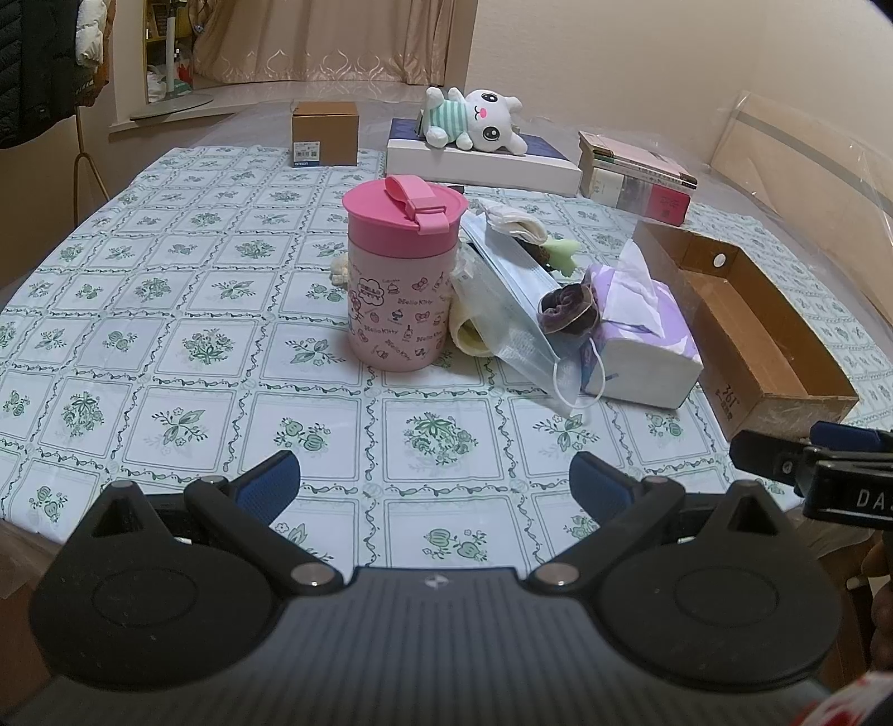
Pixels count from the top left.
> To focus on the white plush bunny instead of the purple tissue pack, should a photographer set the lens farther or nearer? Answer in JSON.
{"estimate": "farther"}
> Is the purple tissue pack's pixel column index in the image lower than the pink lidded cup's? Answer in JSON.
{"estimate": "no"}
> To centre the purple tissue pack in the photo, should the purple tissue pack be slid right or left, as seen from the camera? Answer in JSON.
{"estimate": "left"}
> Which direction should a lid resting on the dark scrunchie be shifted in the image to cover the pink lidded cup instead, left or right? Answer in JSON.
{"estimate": "left"}
